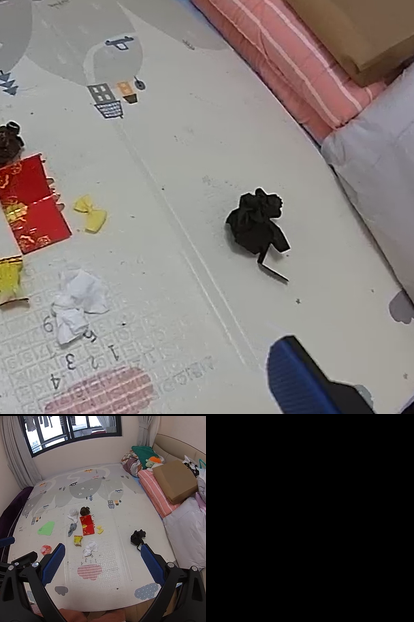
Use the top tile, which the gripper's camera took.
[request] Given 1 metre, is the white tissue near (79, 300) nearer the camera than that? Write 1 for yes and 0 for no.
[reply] 1
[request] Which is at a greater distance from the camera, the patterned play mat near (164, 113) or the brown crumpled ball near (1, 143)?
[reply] The patterned play mat
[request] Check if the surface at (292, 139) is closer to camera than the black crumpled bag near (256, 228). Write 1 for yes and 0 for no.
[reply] 0
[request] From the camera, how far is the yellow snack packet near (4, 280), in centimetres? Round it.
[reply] Roughly 56 centimetres
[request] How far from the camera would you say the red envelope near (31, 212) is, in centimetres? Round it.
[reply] Roughly 65 centimetres
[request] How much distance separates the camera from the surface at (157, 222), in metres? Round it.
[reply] Roughly 0.71 metres
